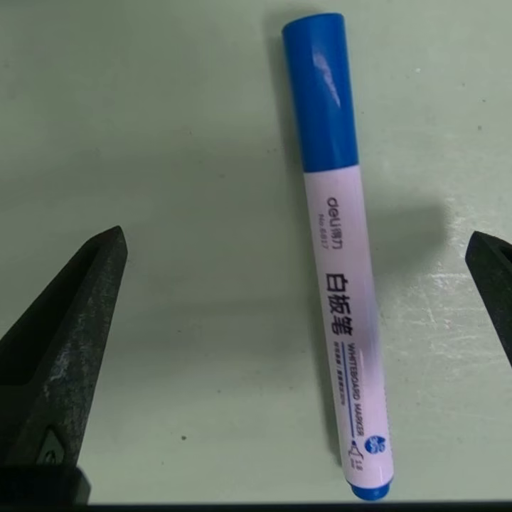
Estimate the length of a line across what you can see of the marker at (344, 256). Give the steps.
Physical size ≈ 1.5 cm
Endpoints: (315, 260), (369, 254)
Size in the image = √((369 - 315)² + (260 - 254)²) = 54 px
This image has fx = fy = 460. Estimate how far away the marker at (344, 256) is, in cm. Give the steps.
Distance from the camera = focal length · physical size / size in the image = 460 · 1.5 / 54 = 12.8 cm
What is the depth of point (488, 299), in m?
0.112
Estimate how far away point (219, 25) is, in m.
0.128
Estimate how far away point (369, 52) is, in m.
0.129
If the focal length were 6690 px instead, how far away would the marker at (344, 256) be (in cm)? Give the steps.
Distance from the camera = focal length · physical size / size in the image = 6690 · 1.5 / 54 = 185.8 cm
